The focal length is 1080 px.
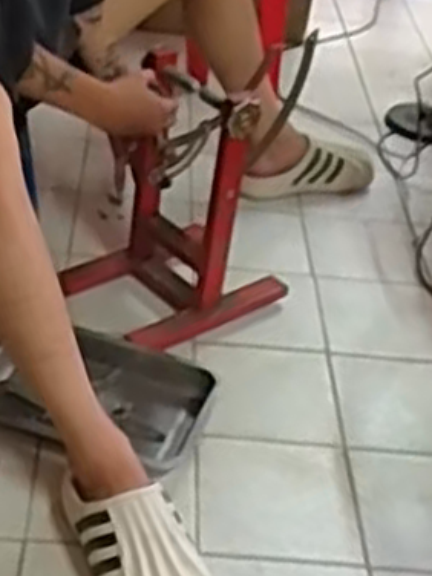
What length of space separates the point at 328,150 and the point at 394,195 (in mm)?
146

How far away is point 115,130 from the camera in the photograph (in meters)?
1.389

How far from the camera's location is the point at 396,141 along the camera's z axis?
202.6 centimetres

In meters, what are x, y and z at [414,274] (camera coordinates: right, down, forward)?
(0.311, -0.021, 1.716)

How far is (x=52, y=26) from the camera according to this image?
1.336m

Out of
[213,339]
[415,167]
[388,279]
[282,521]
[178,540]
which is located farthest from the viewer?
[415,167]

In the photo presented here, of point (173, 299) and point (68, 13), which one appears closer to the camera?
point (68, 13)

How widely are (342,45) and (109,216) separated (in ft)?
2.889

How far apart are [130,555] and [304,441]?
0.345 m

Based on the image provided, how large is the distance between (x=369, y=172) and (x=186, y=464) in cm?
77.3

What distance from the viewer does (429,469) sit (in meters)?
1.399

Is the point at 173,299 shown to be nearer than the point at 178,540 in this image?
No

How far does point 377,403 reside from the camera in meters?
1.486

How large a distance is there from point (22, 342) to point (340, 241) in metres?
0.759

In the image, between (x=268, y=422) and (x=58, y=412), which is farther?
(x=268, y=422)

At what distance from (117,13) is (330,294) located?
524 mm

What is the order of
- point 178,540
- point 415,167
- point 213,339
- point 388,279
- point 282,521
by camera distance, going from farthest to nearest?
1. point 415,167
2. point 388,279
3. point 213,339
4. point 282,521
5. point 178,540

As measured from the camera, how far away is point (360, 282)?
168.9cm

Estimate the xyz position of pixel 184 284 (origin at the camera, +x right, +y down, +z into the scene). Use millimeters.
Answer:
(-47, -6, 1624)

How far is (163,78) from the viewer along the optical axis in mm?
1407

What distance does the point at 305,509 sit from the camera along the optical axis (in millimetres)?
1341

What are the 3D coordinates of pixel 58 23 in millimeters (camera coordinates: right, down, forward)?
(-199, -336, 1355)

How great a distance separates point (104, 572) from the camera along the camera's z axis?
115.4 centimetres
